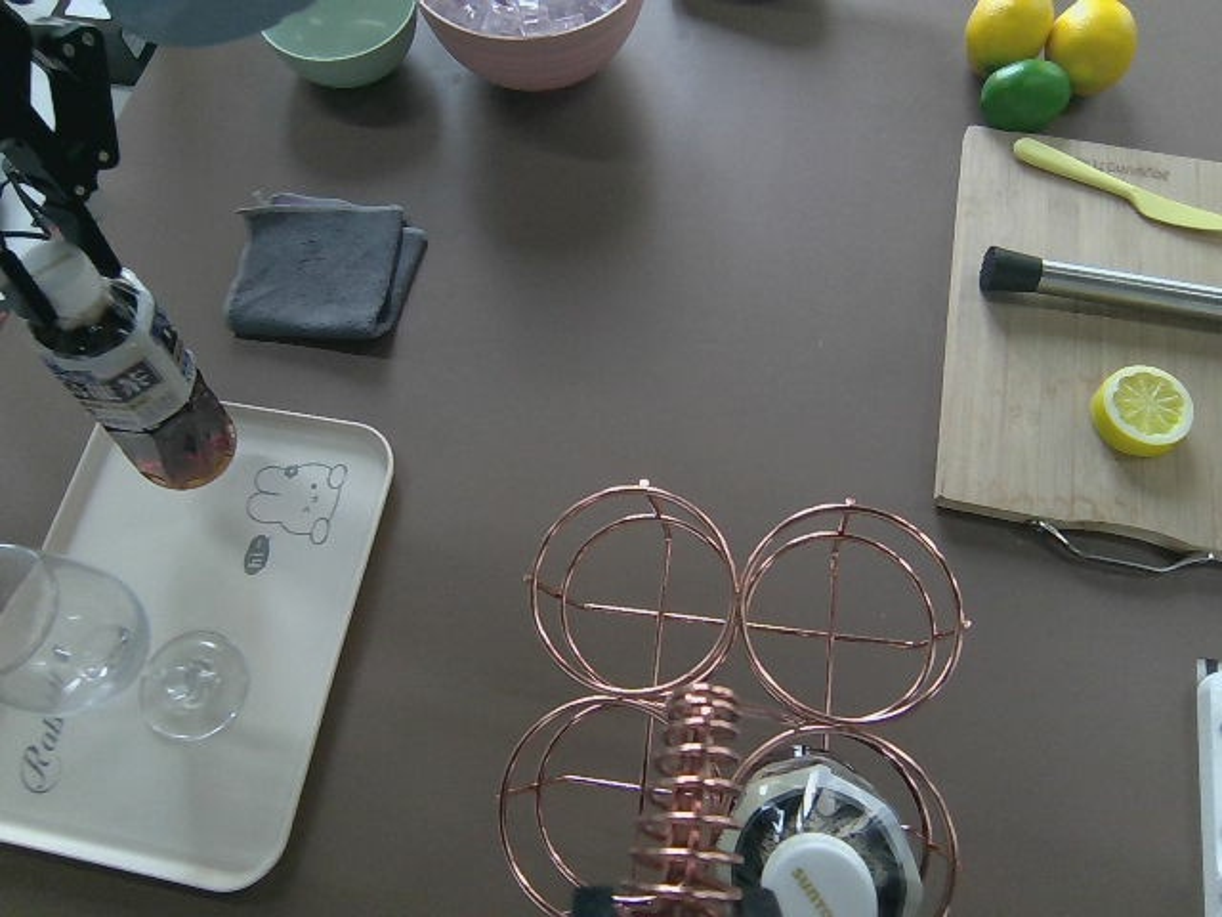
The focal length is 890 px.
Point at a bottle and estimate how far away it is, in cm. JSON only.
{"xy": [111, 344], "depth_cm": 43.0}
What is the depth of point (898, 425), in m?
0.624
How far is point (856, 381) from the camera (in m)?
0.639
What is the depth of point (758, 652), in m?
0.566
